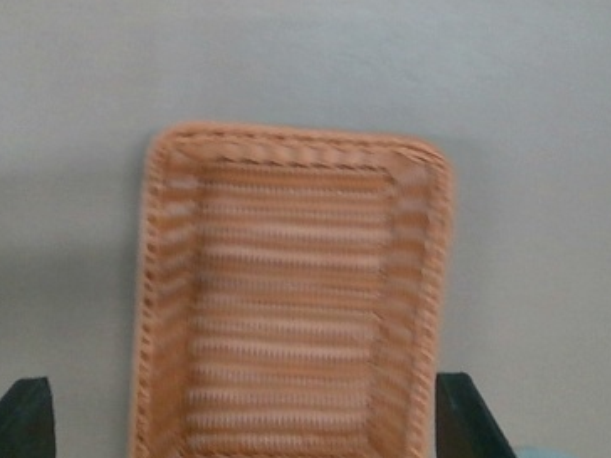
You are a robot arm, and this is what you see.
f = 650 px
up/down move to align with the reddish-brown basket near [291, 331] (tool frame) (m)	0.147 down
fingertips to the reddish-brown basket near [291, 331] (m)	0.421
